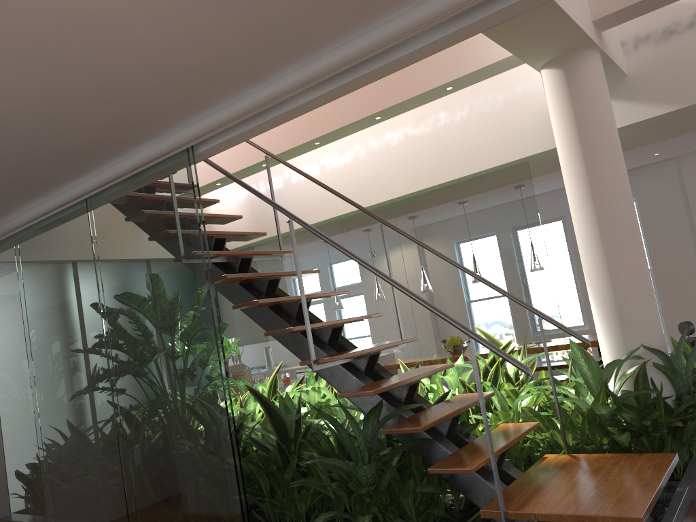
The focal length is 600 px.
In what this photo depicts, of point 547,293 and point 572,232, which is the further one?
point 572,232

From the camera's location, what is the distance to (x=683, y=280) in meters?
7.91

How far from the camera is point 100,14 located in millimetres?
1788

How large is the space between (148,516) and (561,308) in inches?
282

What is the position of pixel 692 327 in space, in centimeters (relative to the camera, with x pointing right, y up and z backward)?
(239, -46, -417)

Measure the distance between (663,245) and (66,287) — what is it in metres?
7.38

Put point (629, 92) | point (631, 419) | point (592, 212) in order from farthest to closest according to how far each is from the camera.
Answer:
point (629, 92) > point (592, 212) > point (631, 419)

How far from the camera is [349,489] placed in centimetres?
265

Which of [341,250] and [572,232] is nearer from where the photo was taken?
[341,250]

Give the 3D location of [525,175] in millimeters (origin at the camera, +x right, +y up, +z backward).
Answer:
(1307, 630, -4449)

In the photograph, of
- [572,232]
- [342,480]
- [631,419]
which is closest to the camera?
[342,480]

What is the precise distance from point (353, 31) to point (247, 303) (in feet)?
4.79

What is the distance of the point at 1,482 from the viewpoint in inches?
167

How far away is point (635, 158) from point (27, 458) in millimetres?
6216

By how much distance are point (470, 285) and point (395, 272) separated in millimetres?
693

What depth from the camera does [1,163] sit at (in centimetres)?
285

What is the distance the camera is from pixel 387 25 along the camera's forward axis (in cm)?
210

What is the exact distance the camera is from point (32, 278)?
12.6 ft

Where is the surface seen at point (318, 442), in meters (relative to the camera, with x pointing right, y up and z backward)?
(-0.17, -1.02, -3.40)

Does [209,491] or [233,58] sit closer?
[233,58]

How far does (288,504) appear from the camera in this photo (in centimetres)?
291

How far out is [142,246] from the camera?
3149 mm

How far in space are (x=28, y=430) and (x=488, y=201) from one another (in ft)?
11.9
